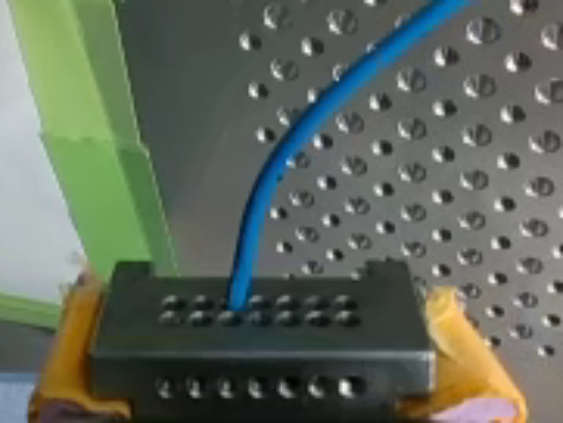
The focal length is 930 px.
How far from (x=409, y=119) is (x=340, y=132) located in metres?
0.023

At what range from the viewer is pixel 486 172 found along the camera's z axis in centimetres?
30.7

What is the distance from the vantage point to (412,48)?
0.277 m

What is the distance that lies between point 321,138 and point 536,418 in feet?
0.565

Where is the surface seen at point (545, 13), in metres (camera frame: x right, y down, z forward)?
(0.072, -0.054, 0.257)

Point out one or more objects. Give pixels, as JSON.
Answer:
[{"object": "thin blue cable", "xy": [250, 234]}]

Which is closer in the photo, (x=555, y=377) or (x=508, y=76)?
(x=508, y=76)

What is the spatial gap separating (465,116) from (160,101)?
0.104 metres

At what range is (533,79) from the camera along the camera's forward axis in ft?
0.898

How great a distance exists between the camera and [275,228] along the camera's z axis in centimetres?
35.9

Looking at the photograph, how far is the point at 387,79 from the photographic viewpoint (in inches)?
11.36

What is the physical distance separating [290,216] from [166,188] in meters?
0.050

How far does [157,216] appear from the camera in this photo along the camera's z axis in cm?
37.2

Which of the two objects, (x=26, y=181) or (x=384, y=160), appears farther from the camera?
(x=26, y=181)

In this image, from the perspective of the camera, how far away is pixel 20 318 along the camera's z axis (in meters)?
0.478

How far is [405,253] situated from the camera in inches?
13.79

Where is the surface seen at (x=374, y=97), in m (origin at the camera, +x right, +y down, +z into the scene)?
(0.030, -0.036, 0.300)

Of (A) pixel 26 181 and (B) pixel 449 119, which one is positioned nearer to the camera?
(B) pixel 449 119
